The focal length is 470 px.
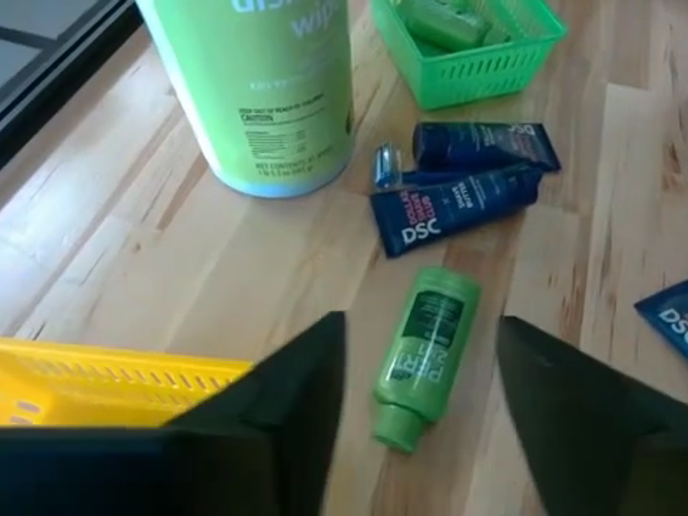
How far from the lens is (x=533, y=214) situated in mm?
308

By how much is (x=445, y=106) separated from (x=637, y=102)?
15.8 cm

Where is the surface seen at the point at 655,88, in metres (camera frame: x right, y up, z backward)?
(0.260, 0.142, -0.366)

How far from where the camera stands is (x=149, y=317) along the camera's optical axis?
11.26 inches

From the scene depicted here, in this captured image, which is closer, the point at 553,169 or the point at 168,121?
the point at 553,169

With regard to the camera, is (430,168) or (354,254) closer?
(354,254)

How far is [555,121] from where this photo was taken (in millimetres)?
353

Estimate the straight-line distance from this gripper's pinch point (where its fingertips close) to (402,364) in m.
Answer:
0.132

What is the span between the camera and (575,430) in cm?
6.8

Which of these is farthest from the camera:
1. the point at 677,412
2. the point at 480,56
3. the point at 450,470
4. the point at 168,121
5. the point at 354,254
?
the point at 168,121

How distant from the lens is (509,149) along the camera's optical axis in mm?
319

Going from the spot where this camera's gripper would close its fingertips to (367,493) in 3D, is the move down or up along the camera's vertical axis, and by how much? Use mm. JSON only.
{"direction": "down", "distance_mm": 97}

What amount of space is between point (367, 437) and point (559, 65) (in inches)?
13.65

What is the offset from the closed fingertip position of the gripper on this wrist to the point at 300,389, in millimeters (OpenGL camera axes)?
(-25, 1, 39)

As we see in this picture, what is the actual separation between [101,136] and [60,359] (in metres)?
0.212

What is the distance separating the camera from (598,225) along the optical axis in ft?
0.981

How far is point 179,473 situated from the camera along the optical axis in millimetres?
36

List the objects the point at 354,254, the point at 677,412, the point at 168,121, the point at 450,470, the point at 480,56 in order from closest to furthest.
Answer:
the point at 677,412
the point at 450,470
the point at 354,254
the point at 480,56
the point at 168,121

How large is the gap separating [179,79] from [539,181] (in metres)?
0.227

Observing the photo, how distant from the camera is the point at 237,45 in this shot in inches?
8.76

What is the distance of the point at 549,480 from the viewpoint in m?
0.077

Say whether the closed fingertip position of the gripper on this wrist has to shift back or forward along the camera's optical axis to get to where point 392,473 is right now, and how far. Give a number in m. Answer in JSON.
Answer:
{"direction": "forward", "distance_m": 0.123}

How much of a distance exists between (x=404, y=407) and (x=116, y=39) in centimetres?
40.5

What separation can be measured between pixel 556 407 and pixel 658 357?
0.230m

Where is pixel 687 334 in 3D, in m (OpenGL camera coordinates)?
(0.193, -0.043, -0.243)

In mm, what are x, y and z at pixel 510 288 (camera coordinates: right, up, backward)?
(103, -19, -280)

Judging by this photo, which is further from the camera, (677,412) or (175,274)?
(175,274)
